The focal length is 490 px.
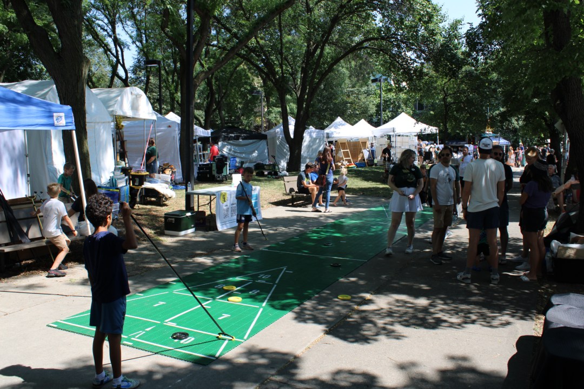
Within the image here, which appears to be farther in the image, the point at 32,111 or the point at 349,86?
the point at 349,86

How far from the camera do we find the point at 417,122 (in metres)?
28.6

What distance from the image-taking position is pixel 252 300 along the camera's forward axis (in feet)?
19.9

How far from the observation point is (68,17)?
8703 mm

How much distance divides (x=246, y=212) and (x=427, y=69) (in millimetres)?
16054

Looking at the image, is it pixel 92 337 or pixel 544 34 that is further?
pixel 544 34

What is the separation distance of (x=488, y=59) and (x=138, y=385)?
19795 mm

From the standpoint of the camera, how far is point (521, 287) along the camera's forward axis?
255 inches

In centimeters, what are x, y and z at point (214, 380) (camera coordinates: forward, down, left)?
(400, 153, 64)

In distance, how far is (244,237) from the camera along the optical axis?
29.3ft

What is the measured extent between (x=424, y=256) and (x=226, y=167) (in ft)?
46.4

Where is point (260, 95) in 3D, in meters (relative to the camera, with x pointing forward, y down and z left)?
(38.66, -7.90, 2.52)

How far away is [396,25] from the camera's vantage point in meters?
20.7

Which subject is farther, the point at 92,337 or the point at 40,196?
the point at 40,196

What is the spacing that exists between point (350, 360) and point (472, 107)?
61.1ft

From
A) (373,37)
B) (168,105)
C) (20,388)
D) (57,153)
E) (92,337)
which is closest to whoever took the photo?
(20,388)

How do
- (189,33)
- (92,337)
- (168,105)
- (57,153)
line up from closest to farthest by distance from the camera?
(92,337) < (189,33) < (57,153) < (168,105)

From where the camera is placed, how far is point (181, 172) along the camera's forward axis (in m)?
20.5

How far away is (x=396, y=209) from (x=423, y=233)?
106 inches

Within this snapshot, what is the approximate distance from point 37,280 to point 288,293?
11.8ft

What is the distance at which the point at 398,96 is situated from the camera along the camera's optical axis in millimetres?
57438

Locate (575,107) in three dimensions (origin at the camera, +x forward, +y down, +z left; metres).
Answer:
(6.78, -1.21, -3.96)

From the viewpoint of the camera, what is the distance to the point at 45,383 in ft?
12.8
